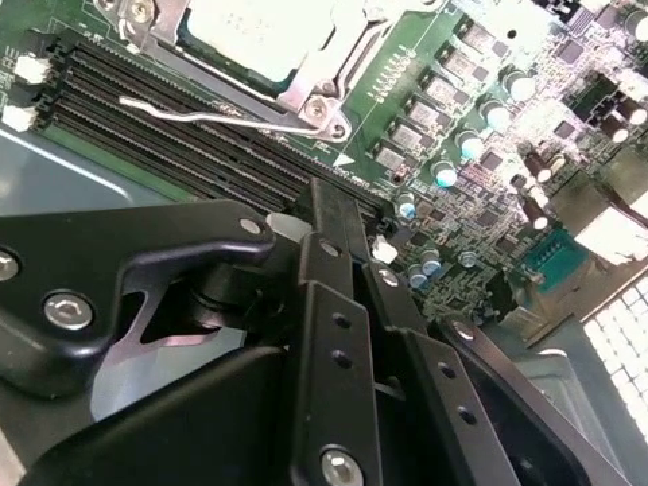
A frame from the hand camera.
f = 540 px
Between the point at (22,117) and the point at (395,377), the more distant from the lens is the point at (22,117).
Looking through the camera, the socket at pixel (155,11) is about 18 centimeters away.
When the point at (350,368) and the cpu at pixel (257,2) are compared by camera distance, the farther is the cpu at pixel (257,2).
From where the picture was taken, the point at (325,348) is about 8 centimeters away.
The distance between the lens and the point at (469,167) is 22 centimeters.
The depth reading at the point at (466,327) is 12 centimeters.
